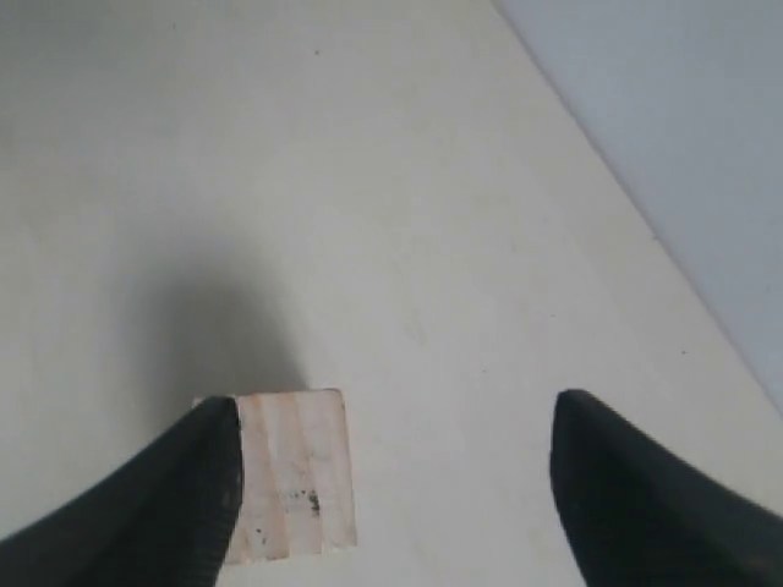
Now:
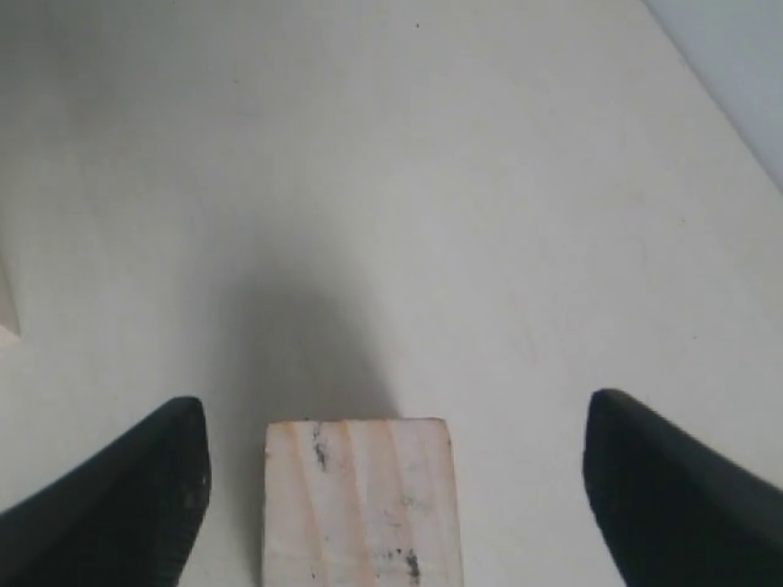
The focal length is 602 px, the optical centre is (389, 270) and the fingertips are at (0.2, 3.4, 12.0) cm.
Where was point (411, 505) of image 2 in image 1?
[313, 457]
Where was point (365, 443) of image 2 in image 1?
[274, 411]
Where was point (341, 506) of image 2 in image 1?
[256, 461]
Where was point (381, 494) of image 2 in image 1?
[288, 450]
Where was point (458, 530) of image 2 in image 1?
[350, 473]
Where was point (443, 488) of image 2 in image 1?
[338, 442]
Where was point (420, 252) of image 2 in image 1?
[323, 251]
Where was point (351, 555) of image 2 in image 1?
[265, 497]
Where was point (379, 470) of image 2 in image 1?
[287, 431]
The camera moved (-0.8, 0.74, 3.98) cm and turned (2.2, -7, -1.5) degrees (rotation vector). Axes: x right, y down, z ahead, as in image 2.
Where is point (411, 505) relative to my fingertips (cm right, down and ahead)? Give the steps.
Match in image 1: (313, 457)
Lens distortion: small
With the camera's turn undone = (313, 457) rotated by (-2.2, 7, 1.5) degrees = (381, 480)
Disparity in x = 381 - 411 = -30 px
Pixels from centre = 381 - 389 = -8 px
Depth = (focal length · move right - pixels from centre · move ahead) / disparity = (602 · (-0.8) - (-8) · 3.98) / (-30) = (-481.6 - (-31.84)) / (-30) = -449.76 / (-30) = 15.0 cm
Right of the camera = (x - centre x) · depth / focal length = (411 - 389) · 15.0 / 602 = 0.5 cm
Down from the camera = (y - centre y) · depth / focal length = (505 - 270) · 15.0 / 602 = 5.9 cm
From the fingertips = (right, down, depth) - fingertips = (0.5, 5.9, 15.0) - (0.2, 3.4, 12.0) = (0.3, 2.5, 3.0) cm
Between the fingers? no
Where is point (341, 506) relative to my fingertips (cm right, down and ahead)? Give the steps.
Match in image 1: (256, 461)
Lens distortion: small
With the camera's turn undone = (256, 461) rotated by (-2.2, 7, 1.5) degrees = (325, 480)
Disparity in y = 480 - 506 = -26 px
Pixels from centre = 480 - 270 = 210 px
Depth = (focal length · move down - pixels from centre · move ahead) / disparity = (602 · 0.74 - 210 · 3.98) / (-26) = (445.48 - 835.8) / (-26) = -390.32 / (-26) = 15.0 cm
Right of the camera = (x - centre x) · depth / focal length = (341 - 389) · 15.0 / 602 = -1.2 cm
Down from the camera = (y - centre y) · depth / focal length = (506 - 270) · 15.0 / 602 = 5.9 cm
From the fingertips = (right, down, depth) - fingertips = (-1.2, 5.9, 15.0) - (0.2, 3.4, 12.0) = (-1.4, 2.5, 3.0) cm
Between the fingers? no
